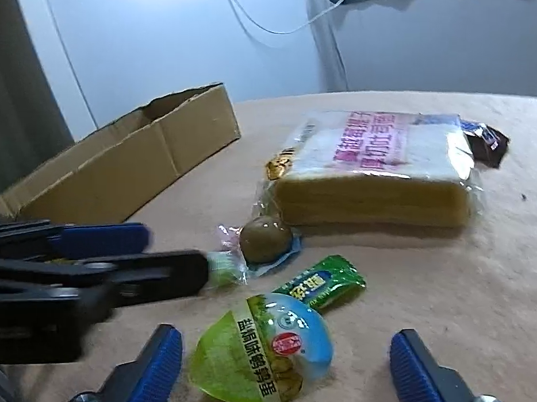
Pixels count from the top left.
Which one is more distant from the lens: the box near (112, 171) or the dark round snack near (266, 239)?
box
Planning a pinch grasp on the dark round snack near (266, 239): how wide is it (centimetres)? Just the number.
2.8
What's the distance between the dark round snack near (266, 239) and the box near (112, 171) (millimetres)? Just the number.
161
